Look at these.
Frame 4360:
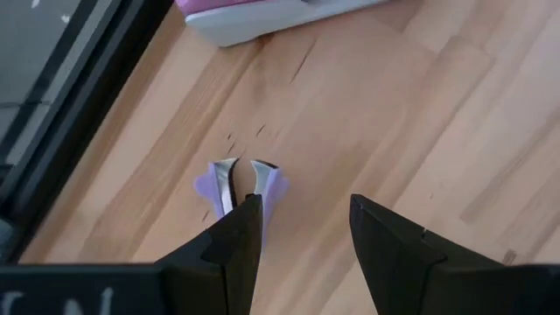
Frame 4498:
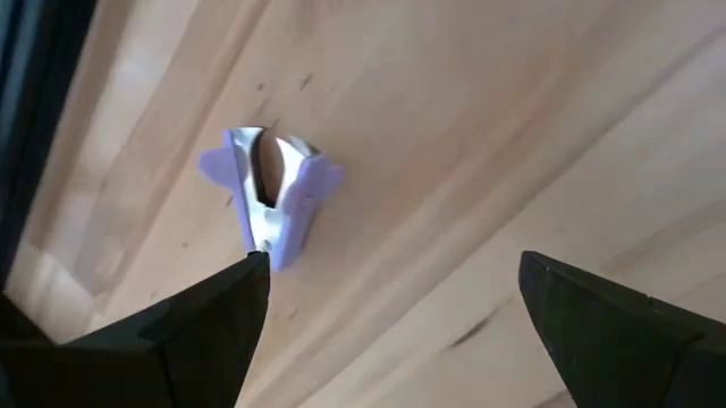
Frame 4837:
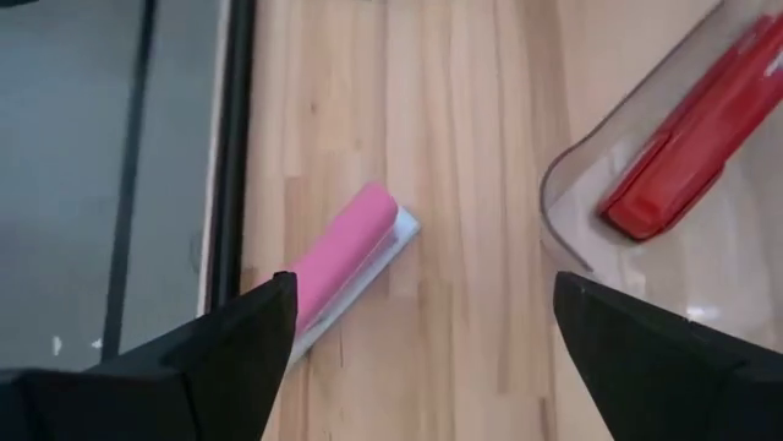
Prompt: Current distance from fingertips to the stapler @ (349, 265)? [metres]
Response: 0.144

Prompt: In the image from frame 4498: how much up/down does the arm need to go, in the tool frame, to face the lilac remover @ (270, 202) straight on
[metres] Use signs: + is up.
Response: 0.010

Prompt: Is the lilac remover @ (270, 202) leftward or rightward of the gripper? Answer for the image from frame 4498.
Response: left

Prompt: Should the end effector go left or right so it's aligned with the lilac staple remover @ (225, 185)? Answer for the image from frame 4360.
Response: left

